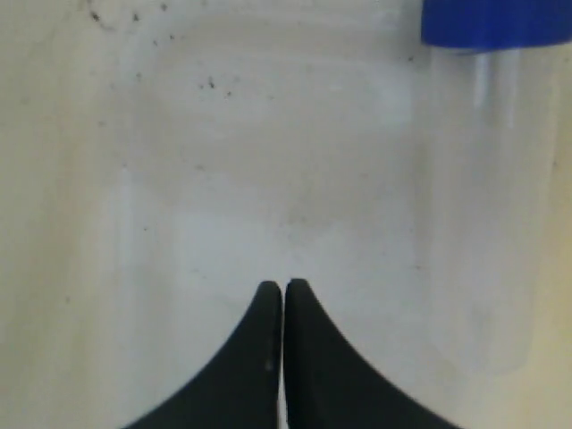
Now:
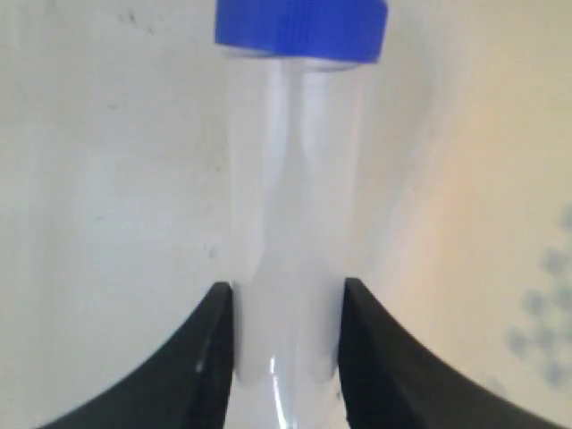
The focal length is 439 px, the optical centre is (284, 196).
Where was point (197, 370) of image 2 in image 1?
on the gripper
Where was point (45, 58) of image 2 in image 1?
[158, 126]
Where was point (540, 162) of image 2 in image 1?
out of view
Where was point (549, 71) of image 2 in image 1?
out of view
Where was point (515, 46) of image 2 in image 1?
out of view
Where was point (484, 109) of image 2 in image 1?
out of view
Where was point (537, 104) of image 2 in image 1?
out of view
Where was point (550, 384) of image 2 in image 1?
out of view
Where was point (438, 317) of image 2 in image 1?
out of view
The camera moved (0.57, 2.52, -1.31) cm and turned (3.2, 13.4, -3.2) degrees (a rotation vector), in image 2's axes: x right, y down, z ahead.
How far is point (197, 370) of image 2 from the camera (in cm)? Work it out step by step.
In image 1: it moves with the camera, so can't triangulate
Estimated depth ~ 7.2 cm
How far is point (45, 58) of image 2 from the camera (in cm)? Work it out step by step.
In image 1: (158, 126)
Lens distortion: small
Without the rotation = (158, 126) rotated by (-3.2, -13.4, 3.2) degrees = (42, 135)
Shift in y = 135 - 58 = 77 px
Pixels from centre = 135 - 196 = -61 px
Depth = (focal length * move down - pixels from centre * move ahead) / shift = (439 * 2.52 - (-61) * (-1.31)) / 77 = (1106.28 - 79.91) / 77 = 1026.37 / 77 = 13.3 cm
